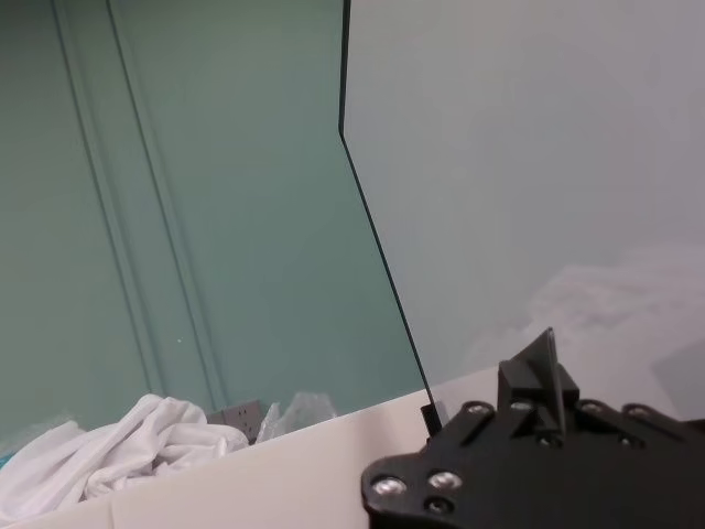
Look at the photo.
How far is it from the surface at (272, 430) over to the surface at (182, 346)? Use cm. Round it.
56

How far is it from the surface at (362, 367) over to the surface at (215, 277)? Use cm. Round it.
42

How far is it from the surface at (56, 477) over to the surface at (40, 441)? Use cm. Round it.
16

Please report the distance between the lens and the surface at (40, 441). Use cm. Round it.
133

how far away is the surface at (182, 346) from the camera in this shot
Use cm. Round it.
158

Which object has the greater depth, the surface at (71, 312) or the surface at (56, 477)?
surface at (71, 312)

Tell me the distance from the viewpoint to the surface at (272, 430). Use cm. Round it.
109

